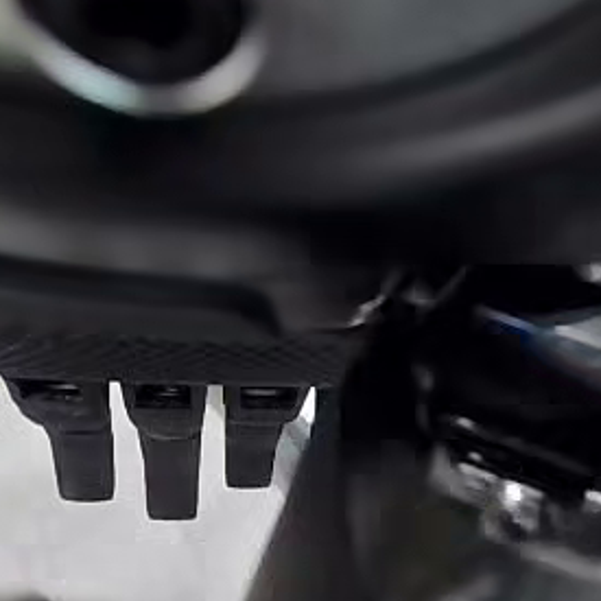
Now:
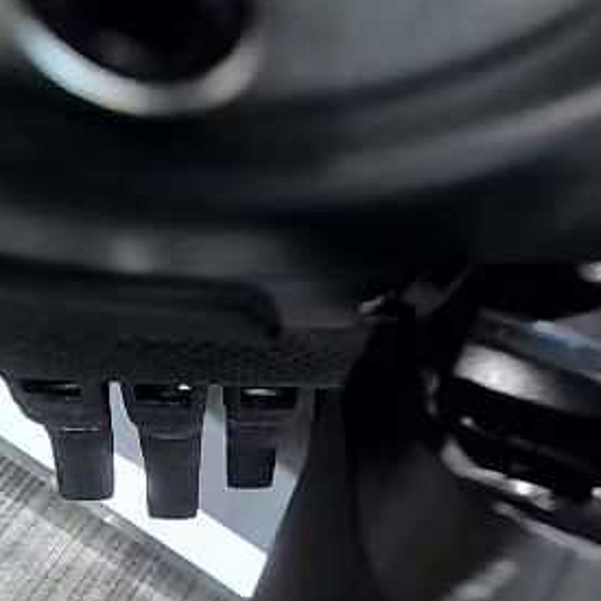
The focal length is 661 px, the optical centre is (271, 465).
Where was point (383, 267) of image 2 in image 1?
on the gripper
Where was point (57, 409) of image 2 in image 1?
on the gripper
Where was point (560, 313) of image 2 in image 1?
on the gripper
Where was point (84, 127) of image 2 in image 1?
on the gripper
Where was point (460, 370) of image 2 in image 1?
moved
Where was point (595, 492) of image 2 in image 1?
on the gripper
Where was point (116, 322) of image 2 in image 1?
on the gripper
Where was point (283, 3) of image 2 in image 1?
on the gripper
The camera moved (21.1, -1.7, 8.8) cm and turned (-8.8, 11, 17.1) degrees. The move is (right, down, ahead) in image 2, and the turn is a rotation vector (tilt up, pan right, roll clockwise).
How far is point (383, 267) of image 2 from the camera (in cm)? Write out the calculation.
Same point in image 1: it moves with the camera, so can't triangulate
Depth ~ 6.2 cm
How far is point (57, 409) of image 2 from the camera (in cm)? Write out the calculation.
Same point in image 1: it moves with the camera, so can't triangulate
Depth ~ 11.4 cm
